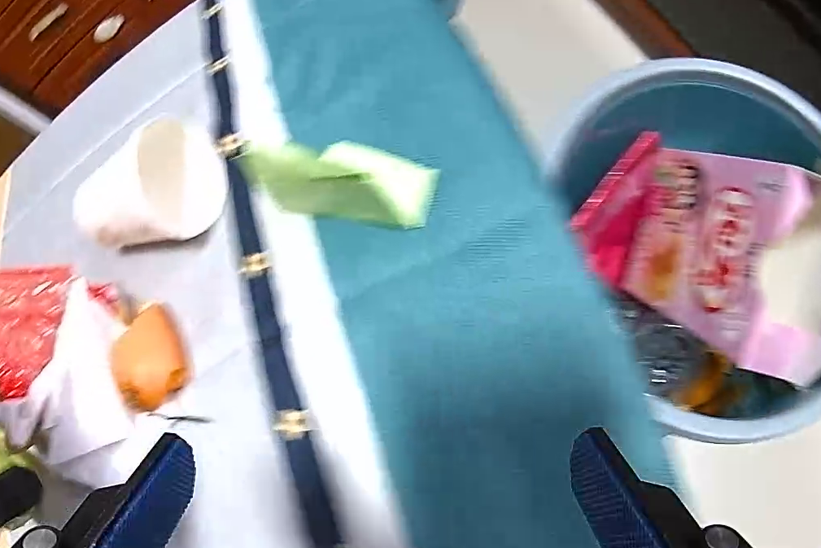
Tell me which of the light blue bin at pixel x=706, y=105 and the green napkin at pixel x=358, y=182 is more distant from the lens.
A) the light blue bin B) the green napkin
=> A) the light blue bin
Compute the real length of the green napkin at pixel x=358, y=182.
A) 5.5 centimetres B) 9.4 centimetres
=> B) 9.4 centimetres
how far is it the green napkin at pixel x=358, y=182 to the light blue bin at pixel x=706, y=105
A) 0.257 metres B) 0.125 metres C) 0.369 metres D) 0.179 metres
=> A) 0.257 metres
